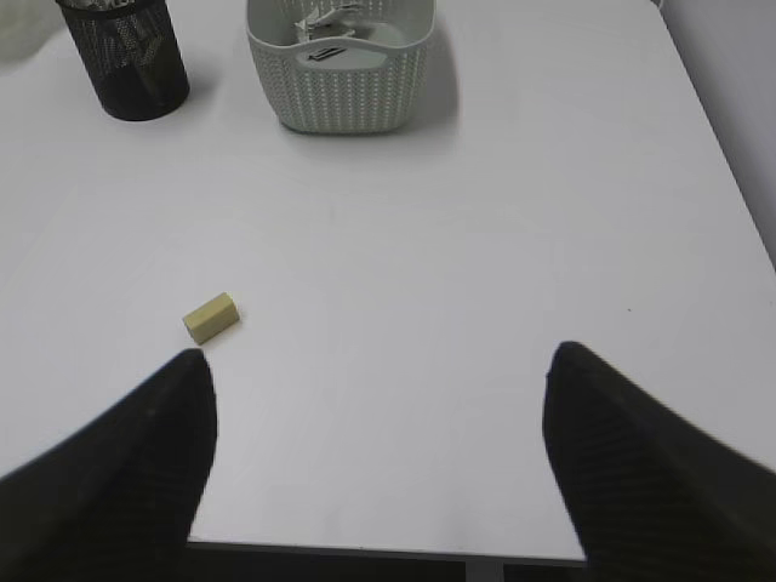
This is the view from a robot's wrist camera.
[request] The eraser at (x=210, y=317): how long, in cm?
[reply] 3 centimetres.
[request] Work out how far the eraser at (x=210, y=317) is from the camera's viewpoint. Use cm.
[reply] 36 centimetres.
